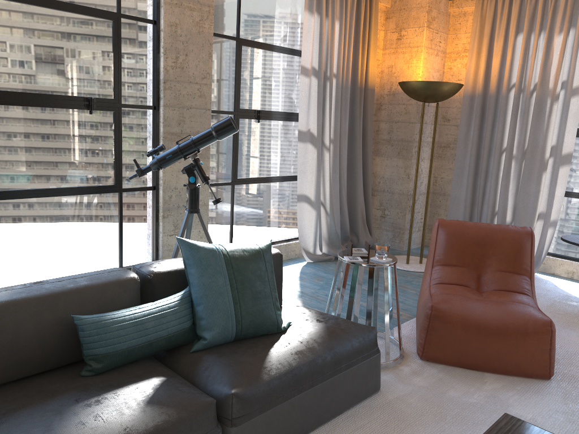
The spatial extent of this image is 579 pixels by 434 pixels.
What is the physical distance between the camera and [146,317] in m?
2.07

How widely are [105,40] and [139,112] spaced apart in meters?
0.54

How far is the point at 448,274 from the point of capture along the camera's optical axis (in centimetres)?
342

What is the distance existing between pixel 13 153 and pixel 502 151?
4434 mm

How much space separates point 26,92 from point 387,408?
2.87 m

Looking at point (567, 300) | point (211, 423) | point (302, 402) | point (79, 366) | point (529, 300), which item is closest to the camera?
point (211, 423)

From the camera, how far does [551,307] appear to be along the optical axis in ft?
13.4

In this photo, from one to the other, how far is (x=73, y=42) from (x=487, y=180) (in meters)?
4.15

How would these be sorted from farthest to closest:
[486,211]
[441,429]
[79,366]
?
1. [486,211]
2. [441,429]
3. [79,366]

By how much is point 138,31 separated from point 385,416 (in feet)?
10.1

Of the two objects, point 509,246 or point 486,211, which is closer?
point 509,246

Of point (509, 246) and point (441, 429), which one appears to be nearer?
point (441, 429)

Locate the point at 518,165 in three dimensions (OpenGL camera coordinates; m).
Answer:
(2.30, 0.51, -5.04)

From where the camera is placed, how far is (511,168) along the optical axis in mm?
5086

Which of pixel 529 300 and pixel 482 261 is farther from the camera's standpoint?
pixel 482 261

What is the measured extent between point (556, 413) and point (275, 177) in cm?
313

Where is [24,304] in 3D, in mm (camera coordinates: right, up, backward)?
(-992, -327, -1877)

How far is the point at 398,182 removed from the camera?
571cm

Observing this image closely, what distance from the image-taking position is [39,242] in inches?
134

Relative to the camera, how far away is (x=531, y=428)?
185 cm

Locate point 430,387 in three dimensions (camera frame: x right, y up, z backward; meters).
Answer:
(0.77, -0.93, -2.73)

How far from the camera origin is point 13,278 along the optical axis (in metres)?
3.34

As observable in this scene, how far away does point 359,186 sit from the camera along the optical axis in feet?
17.3
